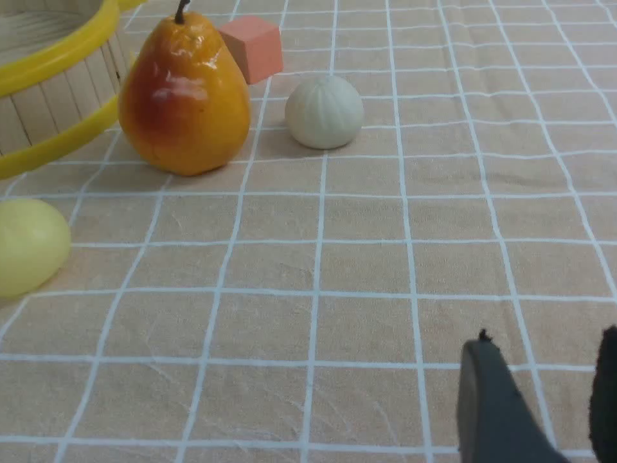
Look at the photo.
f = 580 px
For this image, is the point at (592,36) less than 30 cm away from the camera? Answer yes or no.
No.

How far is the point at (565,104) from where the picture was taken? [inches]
15.7 in.

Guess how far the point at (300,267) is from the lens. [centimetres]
29.9 cm.

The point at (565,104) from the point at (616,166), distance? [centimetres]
7.4 cm.

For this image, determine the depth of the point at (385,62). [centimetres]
46.5 cm.

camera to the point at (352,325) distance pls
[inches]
10.6 in.

